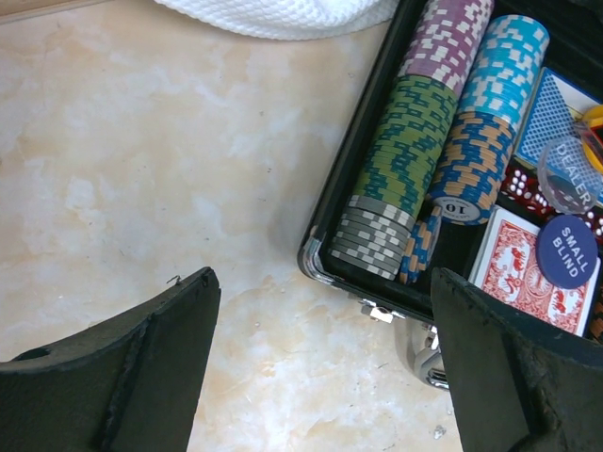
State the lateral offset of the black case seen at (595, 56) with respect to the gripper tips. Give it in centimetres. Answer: 17.4 cm right.
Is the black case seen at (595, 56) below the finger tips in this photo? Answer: No.
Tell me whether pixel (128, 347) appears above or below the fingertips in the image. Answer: Below.
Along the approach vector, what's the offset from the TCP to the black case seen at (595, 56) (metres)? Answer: Approximately 0.168 m.
